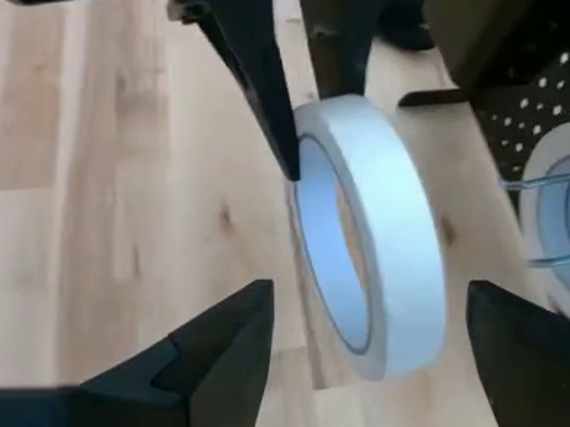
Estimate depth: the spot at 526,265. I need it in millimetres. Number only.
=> 393
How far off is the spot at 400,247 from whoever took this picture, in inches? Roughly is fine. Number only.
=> 5
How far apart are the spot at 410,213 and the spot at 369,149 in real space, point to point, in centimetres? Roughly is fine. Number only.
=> 2
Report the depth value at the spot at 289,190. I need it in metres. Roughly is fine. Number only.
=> 0.40
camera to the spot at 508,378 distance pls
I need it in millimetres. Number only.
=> 83
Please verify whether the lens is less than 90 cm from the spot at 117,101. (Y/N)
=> Y
